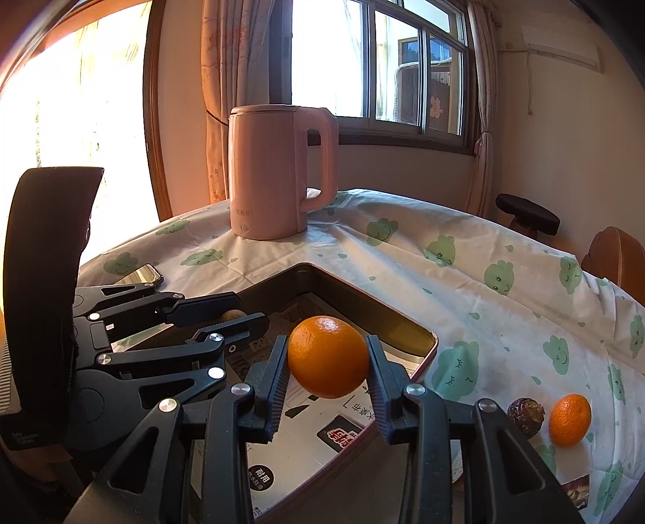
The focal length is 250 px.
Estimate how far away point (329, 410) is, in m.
0.159
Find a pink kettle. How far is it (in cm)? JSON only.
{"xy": [267, 137], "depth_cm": 30.4}
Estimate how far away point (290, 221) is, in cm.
38.9
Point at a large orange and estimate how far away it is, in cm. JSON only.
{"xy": [327, 357], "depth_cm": 9.6}
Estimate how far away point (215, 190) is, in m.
0.877
